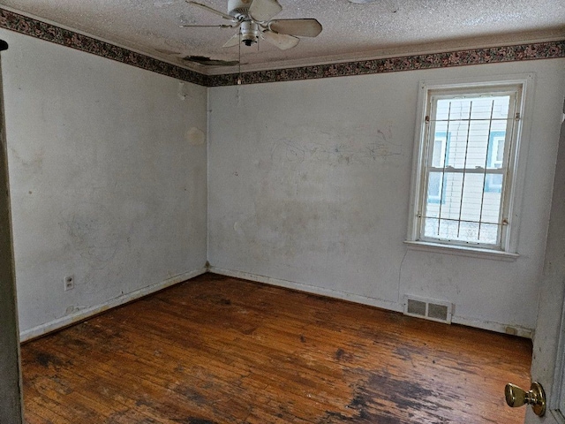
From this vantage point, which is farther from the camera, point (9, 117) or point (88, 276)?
point (88, 276)

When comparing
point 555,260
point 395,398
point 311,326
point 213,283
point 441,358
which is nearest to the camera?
point 555,260

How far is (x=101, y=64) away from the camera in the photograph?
10.7 feet

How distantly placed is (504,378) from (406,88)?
99.6 inches

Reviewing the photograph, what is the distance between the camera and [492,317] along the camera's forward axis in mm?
3244

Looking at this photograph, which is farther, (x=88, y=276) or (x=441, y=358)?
(x=88, y=276)

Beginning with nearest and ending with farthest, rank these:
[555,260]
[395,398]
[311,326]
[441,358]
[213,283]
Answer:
[555,260] < [395,398] < [441,358] < [311,326] < [213,283]

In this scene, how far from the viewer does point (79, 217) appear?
3.20m

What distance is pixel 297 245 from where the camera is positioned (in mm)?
4137

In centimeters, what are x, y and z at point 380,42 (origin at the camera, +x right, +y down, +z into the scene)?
(89, -153, 325)

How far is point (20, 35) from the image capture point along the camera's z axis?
2684 millimetres

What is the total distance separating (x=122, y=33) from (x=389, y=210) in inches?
116

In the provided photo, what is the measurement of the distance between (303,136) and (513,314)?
263 centimetres

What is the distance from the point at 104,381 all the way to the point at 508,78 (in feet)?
12.6

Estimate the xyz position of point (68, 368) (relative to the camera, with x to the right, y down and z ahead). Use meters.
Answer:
(-1.50, 1.10, 2.51)

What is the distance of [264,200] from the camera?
4289 millimetres

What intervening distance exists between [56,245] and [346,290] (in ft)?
9.21

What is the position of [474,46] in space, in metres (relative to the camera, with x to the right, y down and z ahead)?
(1.65, -1.42, 3.08)

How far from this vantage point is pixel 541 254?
9.82 feet

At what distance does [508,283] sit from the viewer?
315 cm

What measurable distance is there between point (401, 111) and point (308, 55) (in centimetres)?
112

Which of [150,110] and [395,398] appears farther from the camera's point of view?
[150,110]

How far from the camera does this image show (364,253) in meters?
3.74
